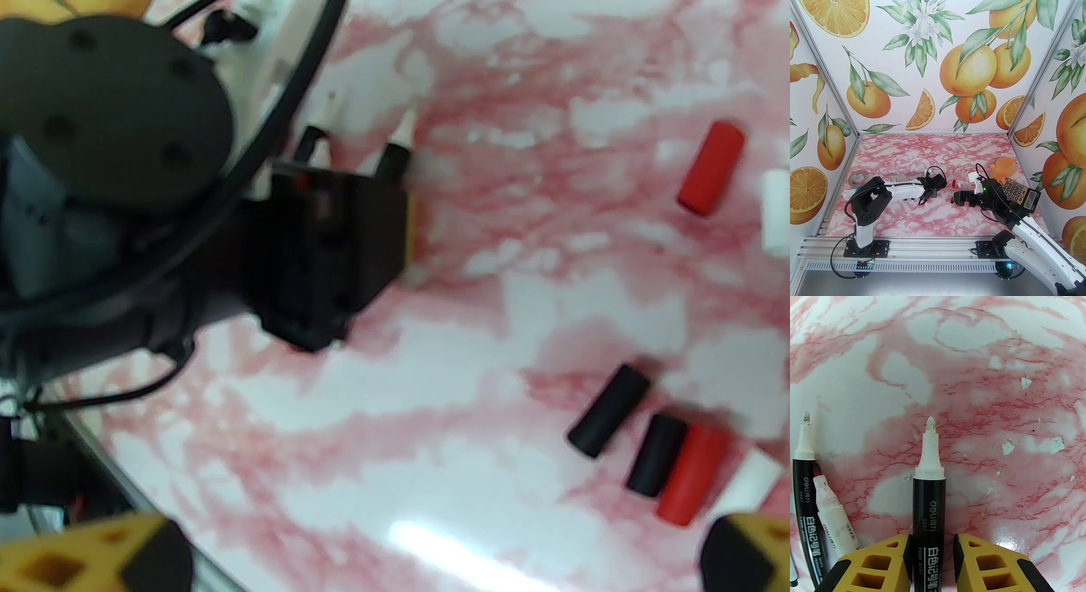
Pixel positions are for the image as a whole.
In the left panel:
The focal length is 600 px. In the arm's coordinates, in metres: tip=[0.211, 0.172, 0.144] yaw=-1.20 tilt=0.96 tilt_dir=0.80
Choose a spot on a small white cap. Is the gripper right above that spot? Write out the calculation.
Small white cap: pixel (780, 210)
Spot straight below the gripper: (649, 513)
Offset right in the image ~ 0.065 m
Offset up in the image ~ 0.104 m
Image right, in the arm's axes = (cos(yaw), sin(yaw)) = (cos(-1.20), sin(-1.20)) = (0.362, -0.932)
Image up, in the arm's axes = (-sin(yaw), cos(yaw)) = (0.932, 0.362)
Move = offset right * image right + offset up * image up = 0.065 * (0.362, -0.932) + 0.104 * (0.932, 0.362) = (0.120, -0.023) m
Target = tip + move = (0.211, 0.172) + (0.120, -0.023) = (0.331, 0.149) m
Length of the move = sqrt(0.120**2 + (-0.023)**2) = 0.122 m
Lined up (within 0.02 m)? 0.122 >= 0.02, so no
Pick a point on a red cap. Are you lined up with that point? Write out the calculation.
Red cap: pixel (693, 472)
Spot straight below the gripper: (649, 513)
Offset right in the image ~ 0.020 m
Offset up in the image ~ 0.015 m
Image right, in the arm's axes = (cos(yaw), sin(yaw)) = (cos(-1.20), sin(-1.20)) = (0.362, -0.932)
Image up, in the arm's axes = (-sin(yaw), cos(yaw)) = (0.932, 0.362)
Move = offset right * image right + offset up * image up = 0.020 * (0.362, -0.932) + 0.015 * (0.932, 0.362) = (0.021, -0.013) m
Target = tip + move = (0.211, 0.172) + (0.021, -0.013) = (0.232, 0.159) m
Length of the move = sqrt(0.021**2 + (-0.013)**2) = 0.025 m
Lined up (within 0.02 m)? 0.025 >= 0.02, so no
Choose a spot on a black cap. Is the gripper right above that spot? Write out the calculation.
Black cap: pixel (608, 411)
Spot straight below the gripper: (649, 513)
Offset right in the image ~ -0.012 m
Offset up in the image ~ 0.042 m
Image right, in the arm's axes = (cos(yaw), sin(yaw)) = (cos(-1.20), sin(-1.20)) = (0.362, -0.932)
Image up, in the arm's axes = (-sin(yaw), cos(yaw)) = (0.932, 0.362)
Move = offset right * image right + offset up * image up = -0.012 * (0.362, -0.932) + 0.042 * (0.932, 0.362) = (0.035, 0.026) m
Target = tip + move = (0.211, 0.172) + (0.035, 0.026) = (0.246, 0.198) m
Length of the move = sqrt(0.035**2 + 0.026**2) = 0.044 m
Lined up (within 0.02 m)? 0.044 >= 0.02, so no
